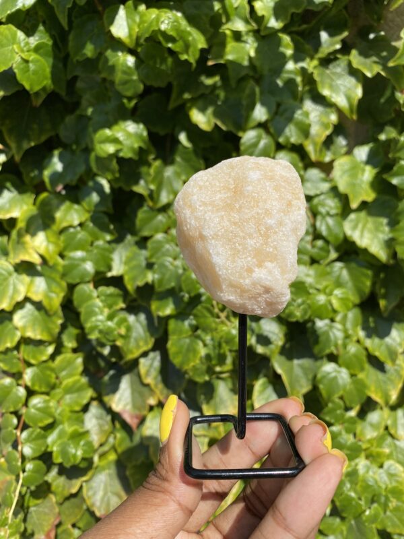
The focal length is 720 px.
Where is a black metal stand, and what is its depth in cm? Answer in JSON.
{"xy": [240, 429], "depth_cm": 33.1}
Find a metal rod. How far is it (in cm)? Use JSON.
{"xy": [242, 376], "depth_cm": 32.6}
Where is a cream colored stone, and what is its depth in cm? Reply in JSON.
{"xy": [243, 232], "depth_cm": 30.3}
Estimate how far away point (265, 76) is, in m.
0.472
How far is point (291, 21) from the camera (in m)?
0.470
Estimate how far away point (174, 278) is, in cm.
48.5
